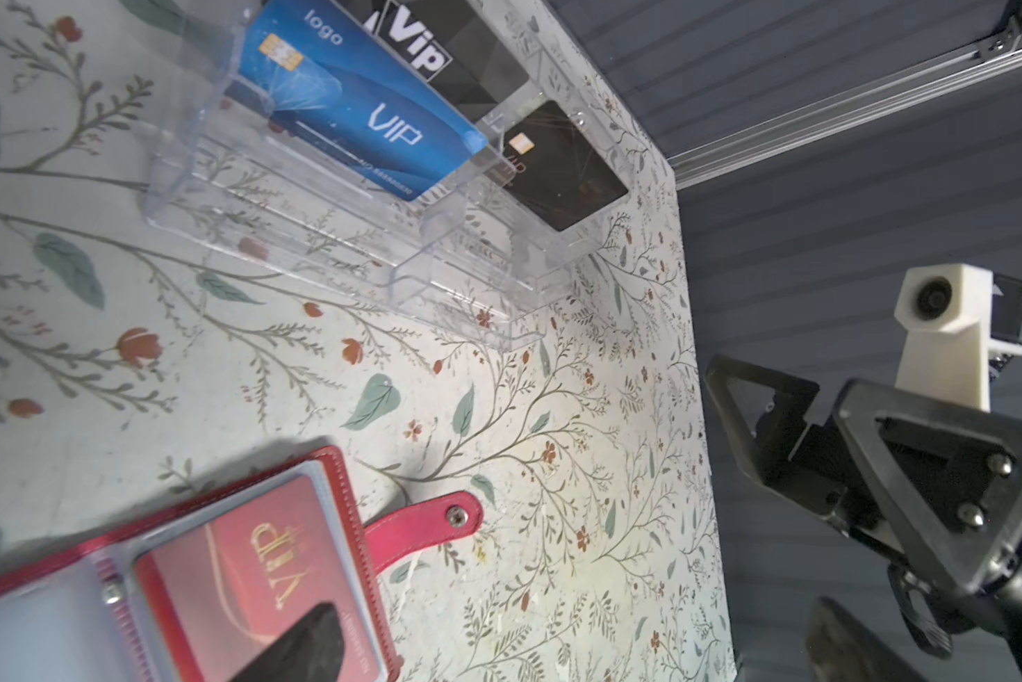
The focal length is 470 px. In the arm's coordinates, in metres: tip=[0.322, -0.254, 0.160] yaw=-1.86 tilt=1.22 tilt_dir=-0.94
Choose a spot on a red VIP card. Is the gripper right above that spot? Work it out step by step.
Red VIP card: at (231, 582)
Where the gripper would land: (245, 596)
Gap right in the image ≈ -0.006 m
Gap up in the image ≈ 0.005 m
Image right, in the arm's axes = (cos(yaw), sin(yaw)) = (cos(-1.86), sin(-1.86)) = (-0.285, -0.958)
Image up, in the arm's axes = (-sin(yaw), cos(yaw)) = (0.958, -0.285)
Move = gap right * image right + gap up * image up = -0.006 * (-0.285, -0.958) + 0.005 * (0.958, -0.285) = (0.006, 0.004) m
Target = tip + move = (0.322, -0.254) + (0.006, 0.004) = (0.328, -0.250) m
Length of the move = sqrt(0.006^2 + 0.004^2) = 0.007 m
Lined up (within 0.02 m)? 0.007 < 0.02, so yes
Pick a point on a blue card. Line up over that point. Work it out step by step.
Blue card: at (351, 99)
Where the gripper would land: (245, 596)
Gap right in the image ≈ -0.022 m (as if seen from straight overhead; perspective puts the point's pixel right of the landing spot)
Gap up in the image ≈ 0.161 m
Image right, in the arm's axes = (cos(yaw), sin(yaw)) = (cos(-1.86), sin(-1.86)) = (-0.285, -0.958)
Image up, in the arm's axes = (-sin(yaw), cos(yaw)) = (0.958, -0.285)
Move = gap right * image right + gap up * image up = -0.022 * (-0.285, -0.958) + 0.161 * (0.958, -0.285) = (0.161, -0.025) m
Target = tip + move = (0.322, -0.254) + (0.161, -0.025) = (0.483, -0.279) m
Length of the move = sqrt(0.161^2 + (-0.025)^2) = 0.163 m
Lined up before moving (within 0.02 m)? 0.163 >= 0.02, so no
